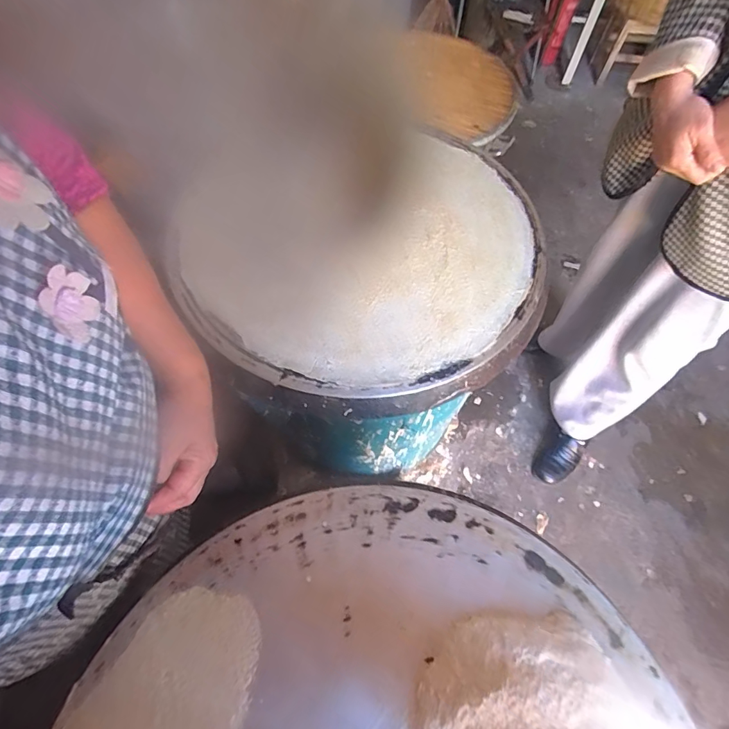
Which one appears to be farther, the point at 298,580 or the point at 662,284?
the point at 662,284

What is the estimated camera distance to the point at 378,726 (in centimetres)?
39.9

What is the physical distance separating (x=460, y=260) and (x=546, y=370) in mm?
870

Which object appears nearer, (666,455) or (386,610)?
(386,610)

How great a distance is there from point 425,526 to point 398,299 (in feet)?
1.09

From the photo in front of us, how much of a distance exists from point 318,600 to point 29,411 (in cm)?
36.2

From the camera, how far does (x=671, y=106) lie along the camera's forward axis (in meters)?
0.61

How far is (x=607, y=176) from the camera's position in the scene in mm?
800

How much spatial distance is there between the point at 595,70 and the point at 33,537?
2846 mm

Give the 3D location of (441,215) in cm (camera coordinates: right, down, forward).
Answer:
(13.4, -25.8, 73.3)

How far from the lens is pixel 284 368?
0.60m

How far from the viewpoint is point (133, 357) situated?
328 millimetres

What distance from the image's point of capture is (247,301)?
0.66m

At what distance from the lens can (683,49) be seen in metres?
0.57

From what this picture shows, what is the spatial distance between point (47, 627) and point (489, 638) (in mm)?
403

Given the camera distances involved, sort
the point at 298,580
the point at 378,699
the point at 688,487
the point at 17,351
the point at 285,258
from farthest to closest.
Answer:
the point at 688,487 > the point at 285,258 > the point at 298,580 > the point at 378,699 > the point at 17,351

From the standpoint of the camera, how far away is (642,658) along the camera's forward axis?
0.44 m

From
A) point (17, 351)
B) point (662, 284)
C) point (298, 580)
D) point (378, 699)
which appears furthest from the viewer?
point (662, 284)

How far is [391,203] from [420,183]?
0.08m

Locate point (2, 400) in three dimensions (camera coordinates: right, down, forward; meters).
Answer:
(-0.151, 0.015, 0.177)

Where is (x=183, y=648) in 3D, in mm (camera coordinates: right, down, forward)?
(-184, 289, 431)

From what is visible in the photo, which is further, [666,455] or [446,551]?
[666,455]

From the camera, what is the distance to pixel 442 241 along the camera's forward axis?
70.5cm
